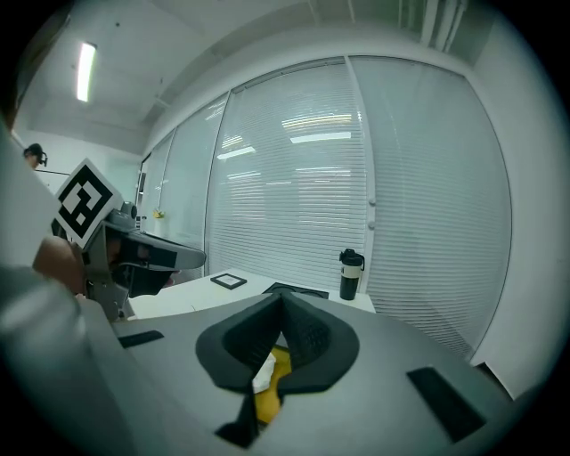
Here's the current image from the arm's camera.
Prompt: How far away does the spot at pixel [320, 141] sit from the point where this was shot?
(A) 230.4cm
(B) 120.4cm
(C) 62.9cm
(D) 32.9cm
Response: C

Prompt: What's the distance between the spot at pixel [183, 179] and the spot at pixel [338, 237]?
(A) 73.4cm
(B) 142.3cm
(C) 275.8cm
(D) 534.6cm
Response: B

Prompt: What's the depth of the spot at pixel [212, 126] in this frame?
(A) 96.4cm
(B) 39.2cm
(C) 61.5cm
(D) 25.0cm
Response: A

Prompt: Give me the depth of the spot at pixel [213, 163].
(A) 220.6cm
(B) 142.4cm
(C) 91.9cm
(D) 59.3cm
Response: C

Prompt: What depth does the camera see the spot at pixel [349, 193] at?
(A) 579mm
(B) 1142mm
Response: A

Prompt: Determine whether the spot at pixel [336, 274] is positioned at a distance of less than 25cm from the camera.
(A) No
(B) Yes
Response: A

